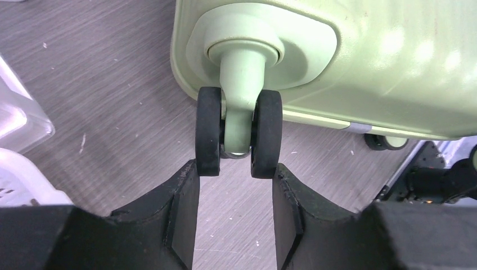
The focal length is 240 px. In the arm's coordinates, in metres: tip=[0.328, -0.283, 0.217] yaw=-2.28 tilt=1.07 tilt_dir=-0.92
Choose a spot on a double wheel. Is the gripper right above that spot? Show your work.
Double wheel: pixel (267, 122)
Where the gripper would land: (234, 165)
Error right in the image ≈ 0.007 m
Error up in the image ≈ 0.021 m
Image right, in the arm's axes = (cos(yaw), sin(yaw)) = (cos(-2.28), sin(-2.28)) = (-0.651, -0.759)
Image up, in the arm's axes = (-sin(yaw), cos(yaw)) = (0.759, -0.651)
Move = error right × image right + error up × image up = 0.007 × (-0.651, -0.759) + 0.021 × (0.759, -0.651) = (0.011, -0.019) m
Target = tip + move = (0.328, -0.283) + (0.011, -0.019) = (0.339, -0.302) m
Length of the move = √(0.011² + (-0.019)²) = 0.022 m
Lined up (within 0.02 m)? 0.022 ≥ 0.02, so no
